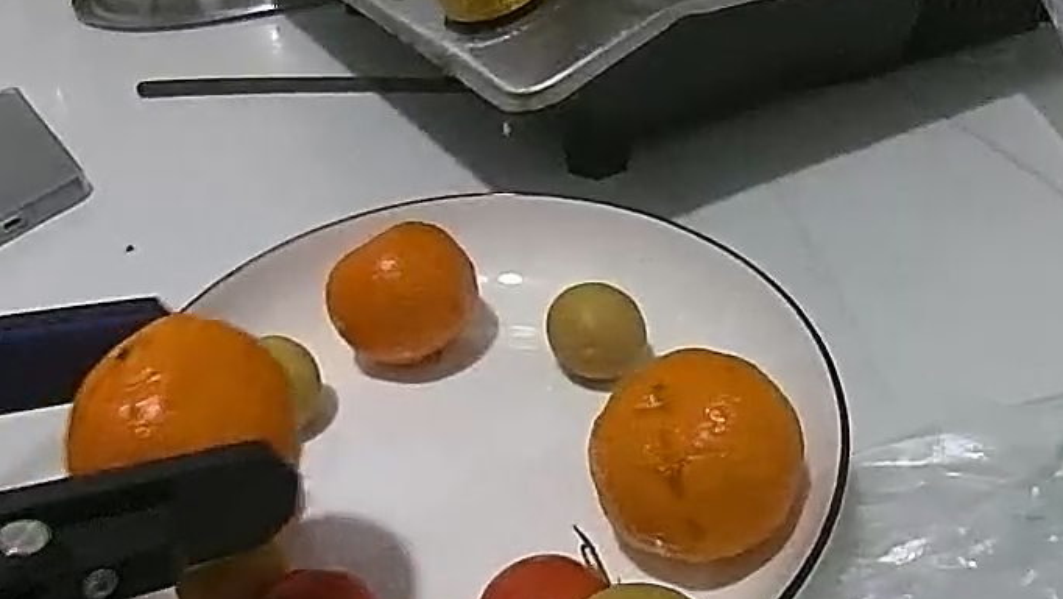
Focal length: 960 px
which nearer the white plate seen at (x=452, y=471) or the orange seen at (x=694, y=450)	the orange
